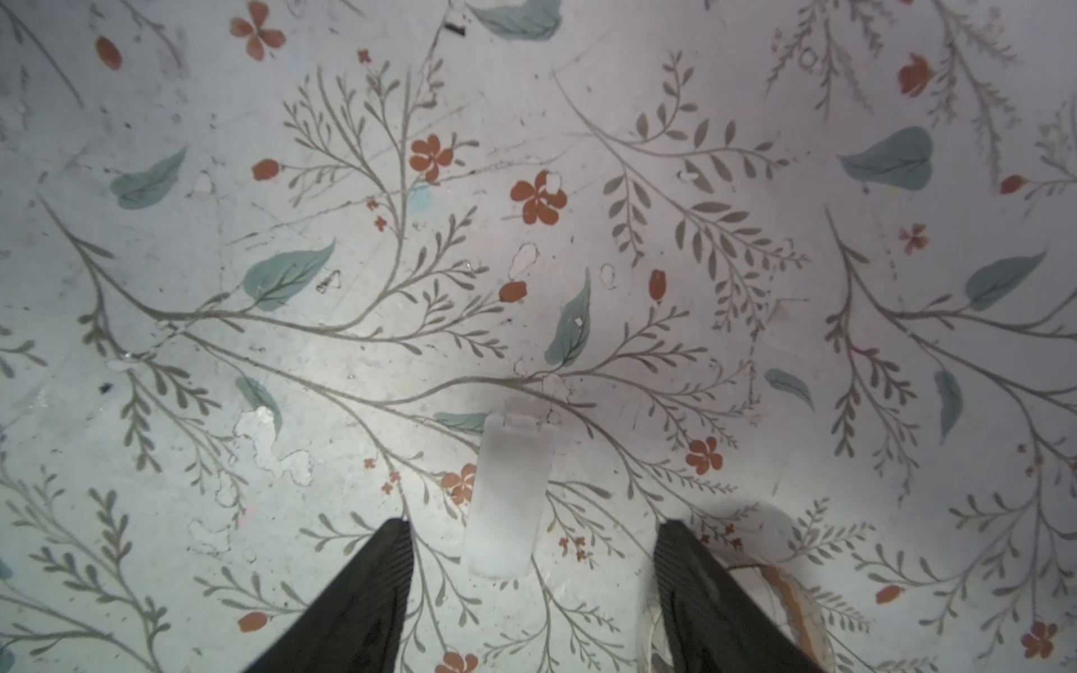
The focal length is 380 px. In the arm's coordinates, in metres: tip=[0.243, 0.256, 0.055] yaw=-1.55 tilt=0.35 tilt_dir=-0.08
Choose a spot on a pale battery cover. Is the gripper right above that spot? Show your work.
Pale battery cover: pixel (506, 495)
Spot straight below the gripper: (526, 462)
Gap right in the image ~ -0.007 m
Gap up in the image ~ -0.012 m
Image right, in the arm's axes = (cos(yaw), sin(yaw)) = (cos(-1.55), sin(-1.55)) = (0.021, -1.000)
Image up, in the arm's axes = (-sin(yaw), cos(yaw)) = (1.000, 0.021)
Move = gap right * image right + gap up * image up = -0.007 * (0.021, -1.000) + (-0.012) * (1.000, 0.021) = (-0.012, 0.007) m
New position = tip + move = (0.243, 0.256) + (-0.012, 0.007) = (0.231, 0.263) m
Length of the move = sqrt((-0.012)**2 + 0.007**2) = 0.014 m
Lined up (within 0.02 m)? 0.014 < 0.02, so yes
